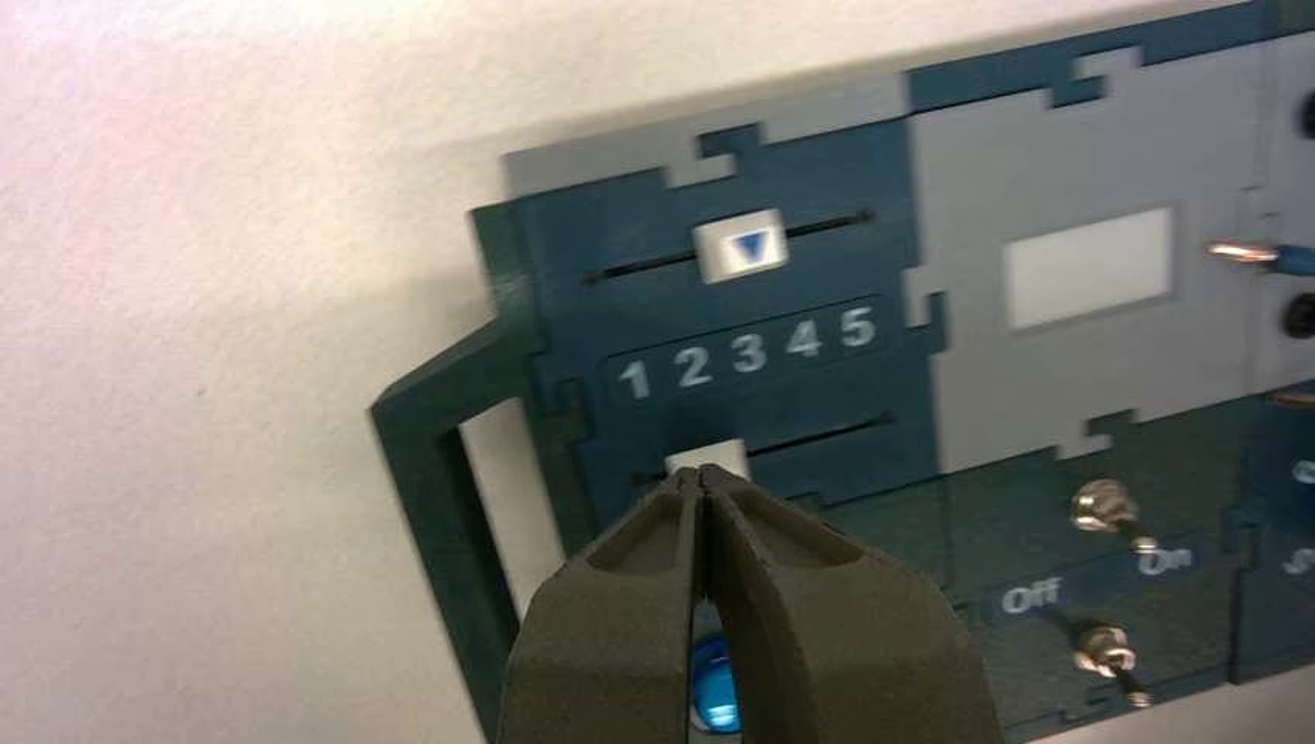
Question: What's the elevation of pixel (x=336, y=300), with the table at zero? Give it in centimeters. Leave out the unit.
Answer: 0.0

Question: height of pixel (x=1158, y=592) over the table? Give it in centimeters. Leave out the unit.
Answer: 8.6

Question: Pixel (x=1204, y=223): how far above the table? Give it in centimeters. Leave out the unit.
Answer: 8.6

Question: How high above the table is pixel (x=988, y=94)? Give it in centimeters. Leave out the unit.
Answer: 8.5

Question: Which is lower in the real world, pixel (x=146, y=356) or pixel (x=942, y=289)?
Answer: pixel (x=146, y=356)

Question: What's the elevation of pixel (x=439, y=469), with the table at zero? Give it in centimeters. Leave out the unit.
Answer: 8.6

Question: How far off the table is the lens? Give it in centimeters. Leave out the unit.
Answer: 25.0

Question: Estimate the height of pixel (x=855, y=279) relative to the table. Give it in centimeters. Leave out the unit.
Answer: 8.6

